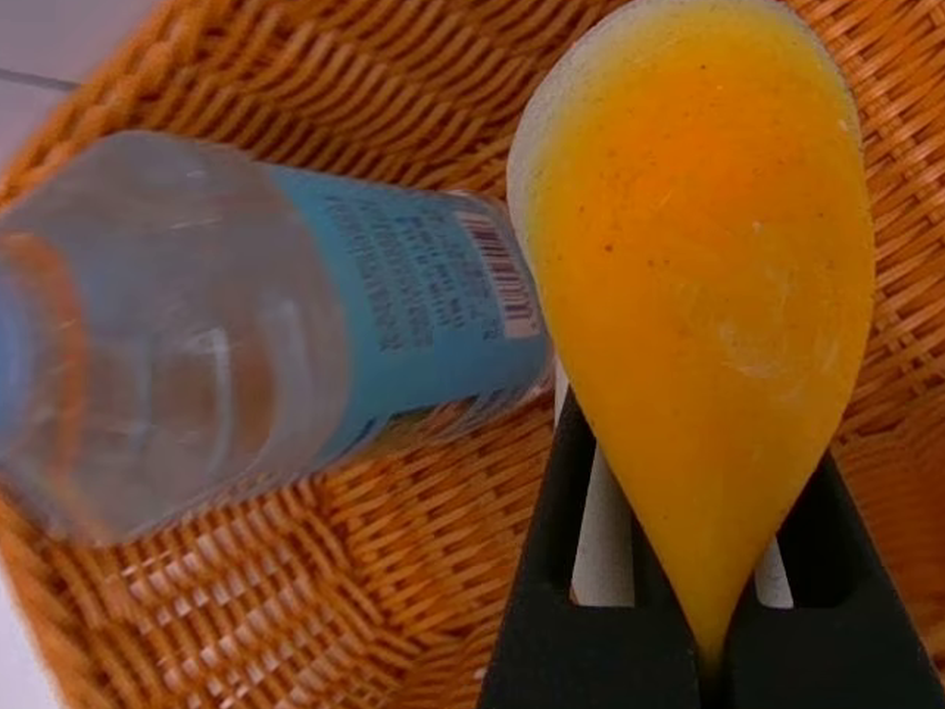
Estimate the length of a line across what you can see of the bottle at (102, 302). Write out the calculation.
Real span ≈ 5.6 cm
Edges: (66, 169), (162, 524)
Span in the image = √((162 - 66)² + (524 - 169)²) = 368 px
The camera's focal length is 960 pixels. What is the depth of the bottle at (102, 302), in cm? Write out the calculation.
Distance from the camera = focal length · real span / span in the image = 960 · 5.6 / 368 = 14.6 cm
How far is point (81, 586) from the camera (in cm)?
24.5
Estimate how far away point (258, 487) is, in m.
0.158
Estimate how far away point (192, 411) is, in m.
0.140
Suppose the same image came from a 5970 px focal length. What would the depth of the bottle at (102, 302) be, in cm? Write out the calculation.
Distance from the camera = focal length · real span / span in the image = 5970 · 5.6 / 368 = 90.8 cm
